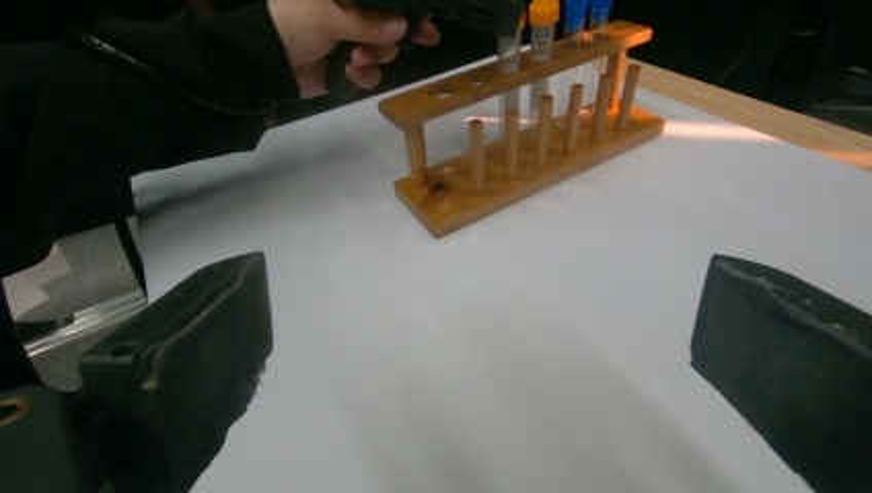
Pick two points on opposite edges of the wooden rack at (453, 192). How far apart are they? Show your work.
Real span ~ 19.3 cm
Edges: (409, 169), (633, 87)
Span in pixels = sqrt((633 - 409)**2 + (169 - 87)**2) = 239 px
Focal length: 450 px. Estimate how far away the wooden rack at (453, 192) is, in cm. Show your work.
Distance from the camera = focal length * real span / span in pixels = 450 * 19.3 / 239 = 36.3 cm
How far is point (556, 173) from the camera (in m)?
0.354
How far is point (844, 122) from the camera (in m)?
1.457
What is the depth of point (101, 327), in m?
1.158
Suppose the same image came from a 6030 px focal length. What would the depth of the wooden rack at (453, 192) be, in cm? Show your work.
Distance from the camera = focal length * real span / span in pixels = 6030 * 19.3 / 239 = 486.9 cm
